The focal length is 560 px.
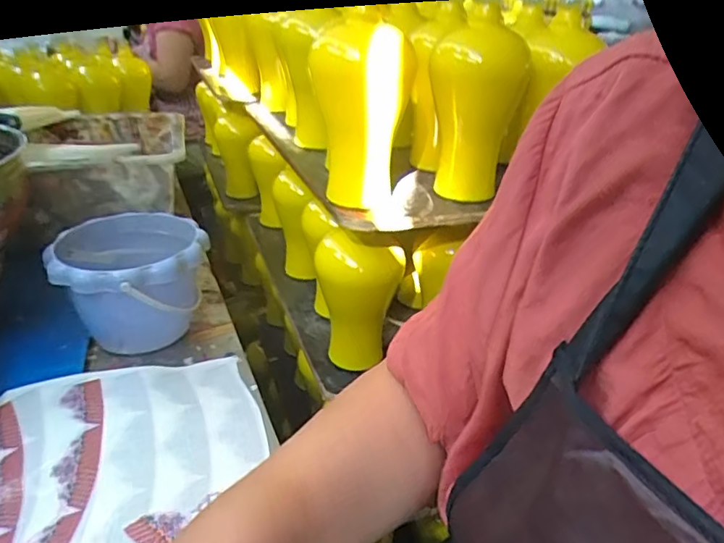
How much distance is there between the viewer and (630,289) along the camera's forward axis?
20.9 cm

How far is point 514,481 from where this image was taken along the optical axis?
24.3cm

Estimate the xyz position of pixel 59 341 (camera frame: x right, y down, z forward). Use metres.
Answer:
(-0.324, 0.075, 0.601)

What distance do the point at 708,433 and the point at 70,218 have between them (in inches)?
33.11

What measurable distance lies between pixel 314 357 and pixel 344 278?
0.152 meters

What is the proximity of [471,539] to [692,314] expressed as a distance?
0.470 feet

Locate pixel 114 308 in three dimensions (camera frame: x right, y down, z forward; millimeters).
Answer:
(-250, 37, 565)

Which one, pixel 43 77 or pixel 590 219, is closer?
pixel 590 219

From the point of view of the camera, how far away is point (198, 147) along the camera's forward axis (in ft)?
8.318

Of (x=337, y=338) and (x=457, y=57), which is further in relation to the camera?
(x=337, y=338)

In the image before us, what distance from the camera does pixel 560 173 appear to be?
0.793ft

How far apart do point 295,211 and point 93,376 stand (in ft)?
1.377

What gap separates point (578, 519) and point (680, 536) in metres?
0.035

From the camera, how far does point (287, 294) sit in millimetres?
871

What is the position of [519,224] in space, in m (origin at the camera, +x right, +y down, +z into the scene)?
(0.073, -0.022, 0.260)

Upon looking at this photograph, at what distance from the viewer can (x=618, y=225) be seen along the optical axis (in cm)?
22.5

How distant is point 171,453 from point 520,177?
37.6 cm

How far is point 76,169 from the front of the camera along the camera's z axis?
75.5cm

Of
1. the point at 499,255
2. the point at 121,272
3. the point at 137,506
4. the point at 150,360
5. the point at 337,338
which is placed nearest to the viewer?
the point at 499,255

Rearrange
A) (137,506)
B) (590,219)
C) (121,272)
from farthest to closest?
(121,272) → (137,506) → (590,219)

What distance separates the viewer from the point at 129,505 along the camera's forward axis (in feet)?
1.405

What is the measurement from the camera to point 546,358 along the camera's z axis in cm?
24.6

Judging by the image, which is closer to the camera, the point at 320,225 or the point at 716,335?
the point at 716,335
